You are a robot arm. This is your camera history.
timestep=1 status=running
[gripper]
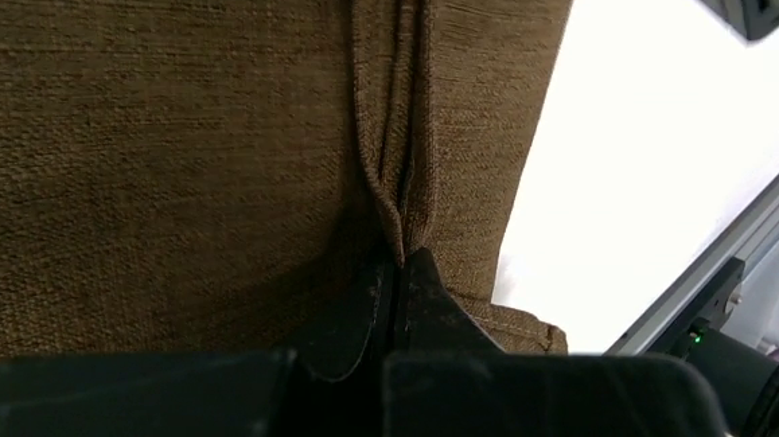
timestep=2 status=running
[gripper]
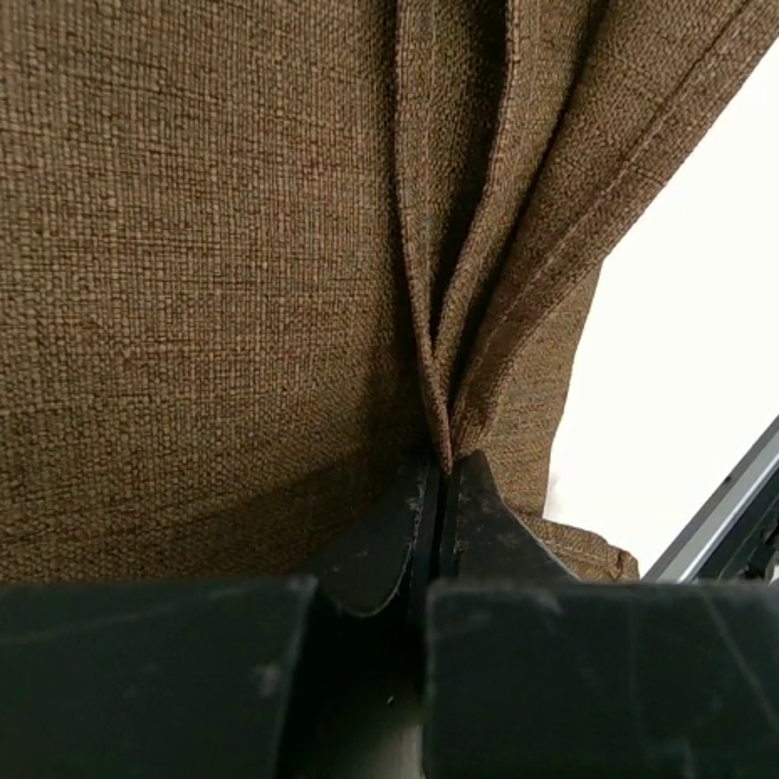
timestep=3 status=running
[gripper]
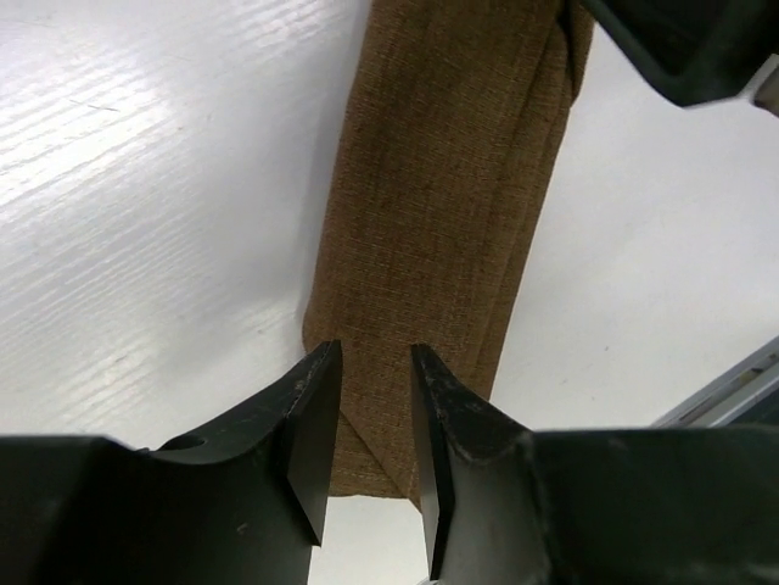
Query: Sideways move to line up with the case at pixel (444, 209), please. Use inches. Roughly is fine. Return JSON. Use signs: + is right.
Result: {"right_in": 1}
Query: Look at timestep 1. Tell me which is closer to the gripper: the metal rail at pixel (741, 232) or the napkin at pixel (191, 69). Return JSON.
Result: {"value": "napkin"}
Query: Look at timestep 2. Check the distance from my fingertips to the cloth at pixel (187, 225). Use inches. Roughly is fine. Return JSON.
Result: {"value_in": 3}
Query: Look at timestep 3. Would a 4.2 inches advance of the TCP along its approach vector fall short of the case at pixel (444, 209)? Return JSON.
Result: {"value": false}
